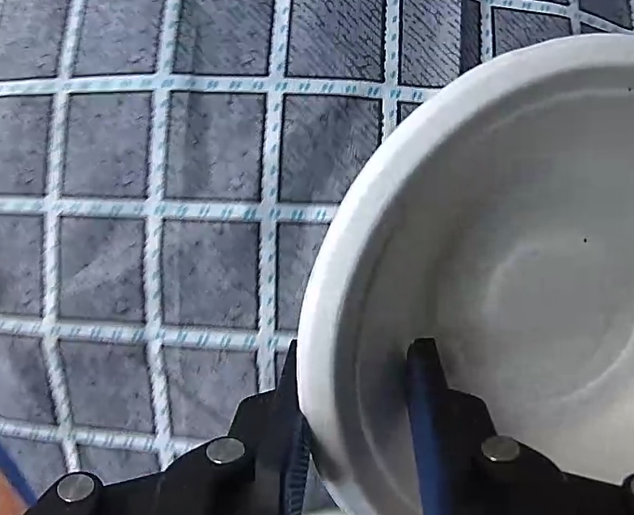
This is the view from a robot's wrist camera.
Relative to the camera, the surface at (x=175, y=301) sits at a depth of 153 mm.
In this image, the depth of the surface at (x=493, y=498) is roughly 70 mm.
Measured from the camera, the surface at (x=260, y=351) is 157 mm away.
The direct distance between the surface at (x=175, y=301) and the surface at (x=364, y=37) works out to 104 mm.
